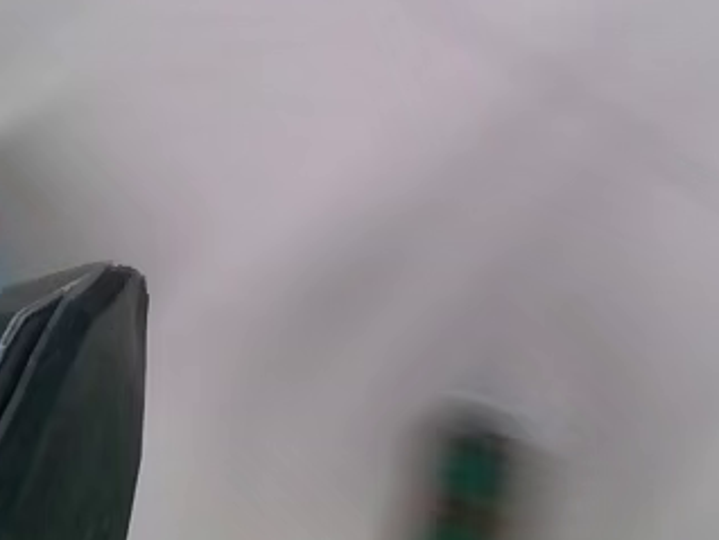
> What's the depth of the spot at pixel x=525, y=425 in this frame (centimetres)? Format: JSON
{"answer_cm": 18.9}
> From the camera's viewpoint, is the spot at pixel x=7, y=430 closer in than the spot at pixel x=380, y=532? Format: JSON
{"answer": true}
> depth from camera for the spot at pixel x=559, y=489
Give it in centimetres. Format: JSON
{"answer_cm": 17.9}
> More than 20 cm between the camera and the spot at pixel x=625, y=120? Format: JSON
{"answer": true}
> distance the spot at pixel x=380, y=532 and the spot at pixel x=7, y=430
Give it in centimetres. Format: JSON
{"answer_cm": 12.6}
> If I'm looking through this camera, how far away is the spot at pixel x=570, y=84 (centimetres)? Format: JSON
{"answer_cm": 25.5}
